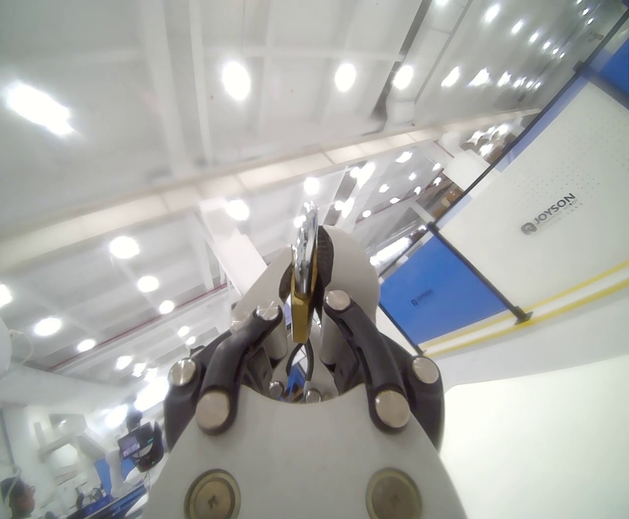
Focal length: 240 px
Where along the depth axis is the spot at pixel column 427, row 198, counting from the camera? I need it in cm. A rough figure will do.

793 cm or so.

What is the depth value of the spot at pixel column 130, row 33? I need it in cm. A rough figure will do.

About 253 cm from the camera.

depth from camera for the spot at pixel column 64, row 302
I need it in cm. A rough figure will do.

384 cm, roughly.

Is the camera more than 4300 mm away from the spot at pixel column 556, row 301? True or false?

false

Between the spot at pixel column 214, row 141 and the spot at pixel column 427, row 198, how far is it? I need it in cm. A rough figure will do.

Just about 687 cm.

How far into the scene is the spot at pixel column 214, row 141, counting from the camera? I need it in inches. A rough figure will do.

It's about 156 in away.

